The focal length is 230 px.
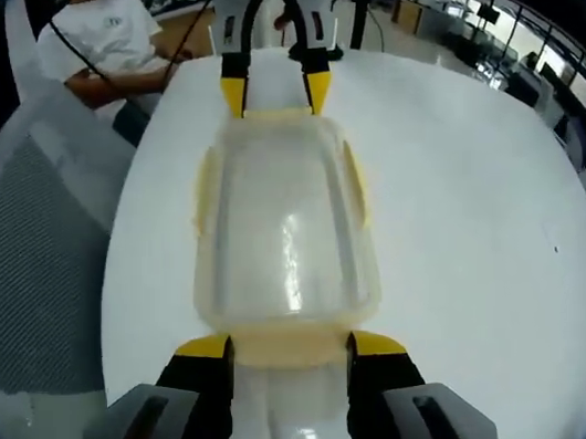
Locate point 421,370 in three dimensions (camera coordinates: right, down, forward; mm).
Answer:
(104, 121, 138)

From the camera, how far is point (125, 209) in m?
0.204

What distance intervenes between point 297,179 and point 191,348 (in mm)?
144

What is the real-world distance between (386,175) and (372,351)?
0.186 meters

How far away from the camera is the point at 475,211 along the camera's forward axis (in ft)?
0.690

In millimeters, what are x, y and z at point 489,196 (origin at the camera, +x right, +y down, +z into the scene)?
(253, -31, 223)

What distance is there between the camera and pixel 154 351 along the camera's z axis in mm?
143

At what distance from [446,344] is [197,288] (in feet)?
0.699

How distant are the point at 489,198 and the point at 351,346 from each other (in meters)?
0.272

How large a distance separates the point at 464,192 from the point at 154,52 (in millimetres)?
929

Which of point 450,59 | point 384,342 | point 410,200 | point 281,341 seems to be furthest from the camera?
point 450,59

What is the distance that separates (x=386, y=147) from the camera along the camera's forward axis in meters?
0.248

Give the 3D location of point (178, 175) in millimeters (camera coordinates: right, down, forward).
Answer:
(-121, -47, 224)

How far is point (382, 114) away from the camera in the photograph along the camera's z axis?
28.1 centimetres

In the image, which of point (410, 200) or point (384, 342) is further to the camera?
point (410, 200)

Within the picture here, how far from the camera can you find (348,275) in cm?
14.9

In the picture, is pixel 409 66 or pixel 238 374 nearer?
pixel 238 374

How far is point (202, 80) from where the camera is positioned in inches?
12.89

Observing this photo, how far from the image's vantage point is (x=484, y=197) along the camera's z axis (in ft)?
0.726

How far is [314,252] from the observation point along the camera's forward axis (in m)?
0.156

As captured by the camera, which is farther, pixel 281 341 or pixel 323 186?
pixel 323 186

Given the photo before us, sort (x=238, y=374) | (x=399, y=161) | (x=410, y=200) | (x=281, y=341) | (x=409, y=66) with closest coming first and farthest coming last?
(x=281, y=341), (x=238, y=374), (x=410, y=200), (x=399, y=161), (x=409, y=66)

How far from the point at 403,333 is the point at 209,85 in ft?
1.339
